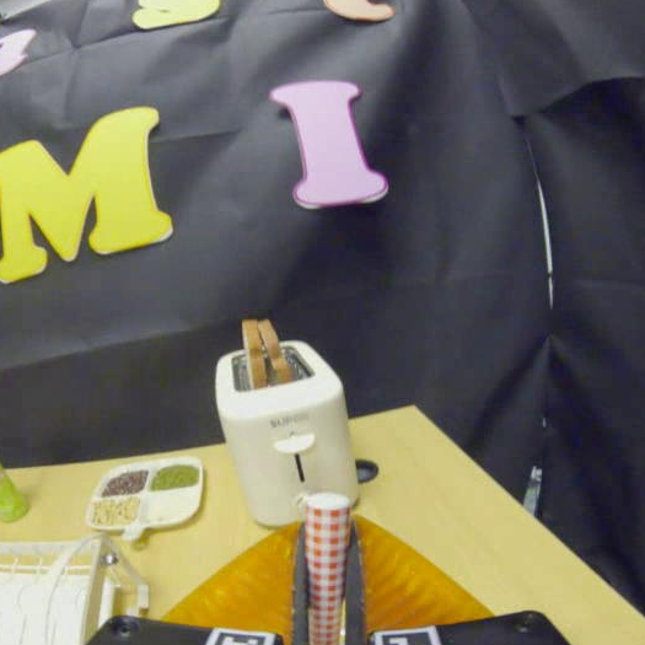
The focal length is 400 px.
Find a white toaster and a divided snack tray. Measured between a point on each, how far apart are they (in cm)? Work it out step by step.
White toaster: pixel (286, 418), depth ~ 33.2 cm
Divided snack tray: pixel (150, 489), depth ~ 45.8 cm
Gap across the image ~ 23.8 cm
Depth gap = 45.8 - 33.2 = 12.6 cm
Distance = sqrt(gap across the image**2 + depth gap**2) = sqrt(23.8**2 + 12.6**2) = 26.9 cm
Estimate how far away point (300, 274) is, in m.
0.636
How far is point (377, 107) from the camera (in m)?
0.561
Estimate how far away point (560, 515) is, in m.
0.792
